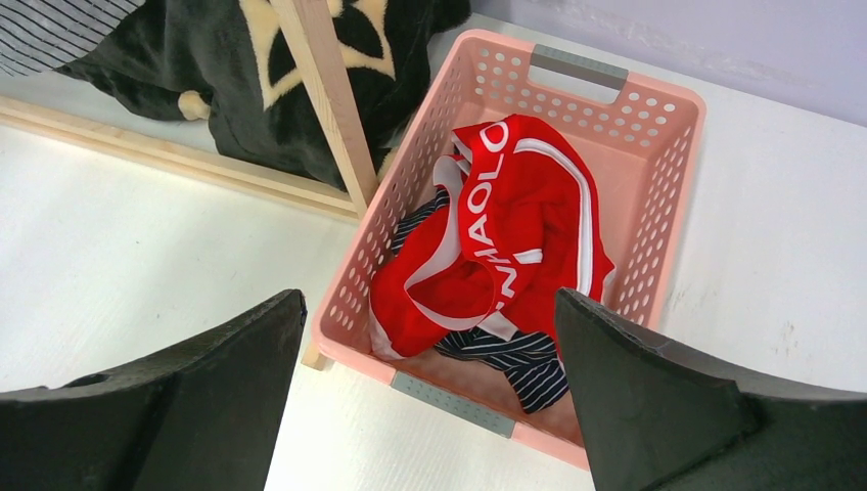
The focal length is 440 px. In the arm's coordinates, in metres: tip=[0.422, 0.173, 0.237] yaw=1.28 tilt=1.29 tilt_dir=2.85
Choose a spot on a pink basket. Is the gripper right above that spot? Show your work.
Pink basket: pixel (633, 135)
Going straight down, the gripper lands at: (433, 376)
Gap right in the image ≈ 0.184 m
Gap up in the image ≈ 0.205 m
Image right, in the arm's axes = (cos(yaw), sin(yaw)) = (cos(1.28), sin(1.28)) = (0.287, 0.958)
Image up, in the arm's axes = (-sin(yaw), cos(yaw)) = (-0.958, 0.287)
Move = gap right * image right + gap up * image up = 0.184 * (0.287, 0.958) + 0.205 * (-0.958, 0.287) = (-0.144, 0.235) m
Goal = tip + move = (0.422, 0.173) + (-0.144, 0.235) = (0.278, 0.408) m
Length of the move = sqrt((-0.144)^2 + 0.235^2) = 0.276 m
Lined up (within 0.02 m)? 0.276 >= 0.02, so no
